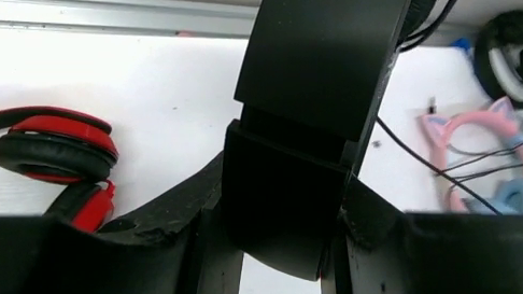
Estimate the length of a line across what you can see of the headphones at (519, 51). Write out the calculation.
Physical span ≈ 16.1 cm
Opposite edges: (519, 11), (519, 108)
Apparent span = 108 - 11 = 97 px
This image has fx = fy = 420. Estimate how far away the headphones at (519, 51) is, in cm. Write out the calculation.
Distance from the camera = focal length × physical span / apparent span = 420 × 16.1 / 97 = 69.7 cm
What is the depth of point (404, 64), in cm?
62.9
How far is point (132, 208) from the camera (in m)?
0.409
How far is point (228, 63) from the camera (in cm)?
50.1
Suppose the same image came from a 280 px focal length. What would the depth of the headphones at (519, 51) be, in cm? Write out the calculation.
Distance from the camera = focal length × physical span / apparent span = 280 × 16.1 / 97 = 46.5 cm
